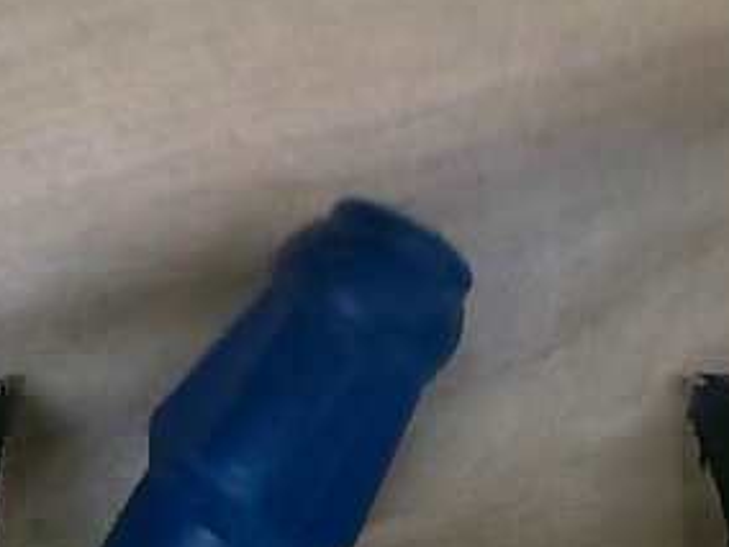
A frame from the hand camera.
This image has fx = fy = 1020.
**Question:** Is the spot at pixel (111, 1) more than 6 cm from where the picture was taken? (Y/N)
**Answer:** Y

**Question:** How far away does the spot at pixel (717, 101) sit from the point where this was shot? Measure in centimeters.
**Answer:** 10.7 cm

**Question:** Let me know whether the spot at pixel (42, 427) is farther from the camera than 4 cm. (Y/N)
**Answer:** Y

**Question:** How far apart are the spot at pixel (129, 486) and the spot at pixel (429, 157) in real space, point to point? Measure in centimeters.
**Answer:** 4.6 cm

